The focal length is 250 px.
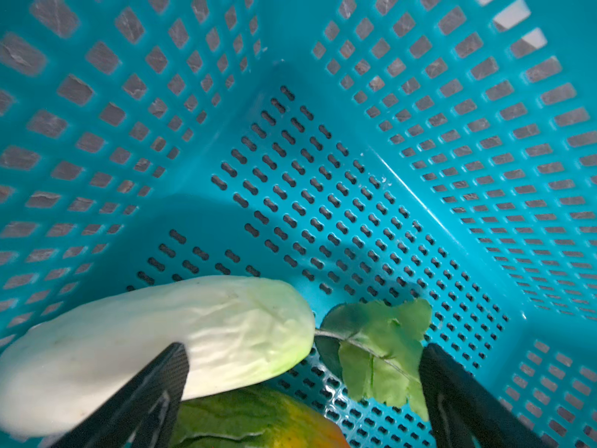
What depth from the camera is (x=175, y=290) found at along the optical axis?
0.389 feet

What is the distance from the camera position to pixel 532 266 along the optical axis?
16.7cm

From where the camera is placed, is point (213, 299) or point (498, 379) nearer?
point (213, 299)

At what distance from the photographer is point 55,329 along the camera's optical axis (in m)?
0.108

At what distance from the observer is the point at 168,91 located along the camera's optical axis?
9.8cm

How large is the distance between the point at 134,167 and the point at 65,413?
0.095m

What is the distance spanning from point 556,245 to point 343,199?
12.2 centimetres

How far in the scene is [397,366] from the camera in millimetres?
133

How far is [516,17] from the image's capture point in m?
0.074

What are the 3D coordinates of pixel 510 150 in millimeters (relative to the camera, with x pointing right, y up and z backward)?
(96, 31, -110)

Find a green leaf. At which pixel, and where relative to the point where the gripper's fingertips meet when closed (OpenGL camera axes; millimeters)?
(377,345), offset (41, -12, -38)

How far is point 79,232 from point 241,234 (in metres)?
0.074

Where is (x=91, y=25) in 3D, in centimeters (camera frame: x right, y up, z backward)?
(-5.3, 4.7, -6.3)

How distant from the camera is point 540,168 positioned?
0.370 ft

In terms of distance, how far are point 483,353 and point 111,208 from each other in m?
0.284

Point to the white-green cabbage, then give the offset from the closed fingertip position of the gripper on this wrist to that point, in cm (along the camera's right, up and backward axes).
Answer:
[156, 342], offset (-6.0, 0.2, -1.2)

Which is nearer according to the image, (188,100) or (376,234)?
(188,100)

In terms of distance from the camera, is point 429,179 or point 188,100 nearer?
point 188,100

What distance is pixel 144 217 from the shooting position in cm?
13.6
